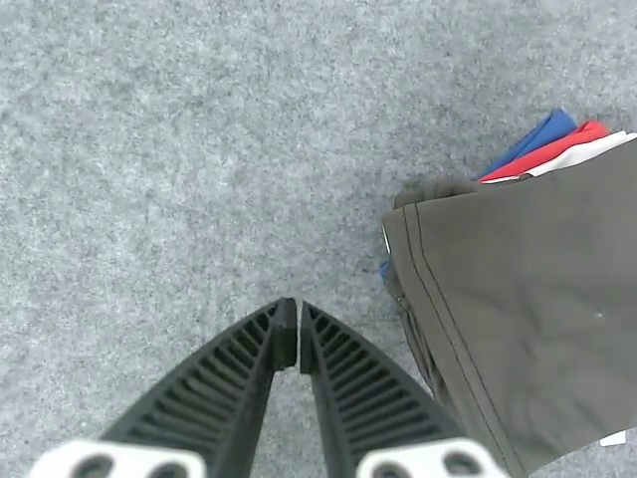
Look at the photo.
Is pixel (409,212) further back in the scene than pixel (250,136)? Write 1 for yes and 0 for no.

0

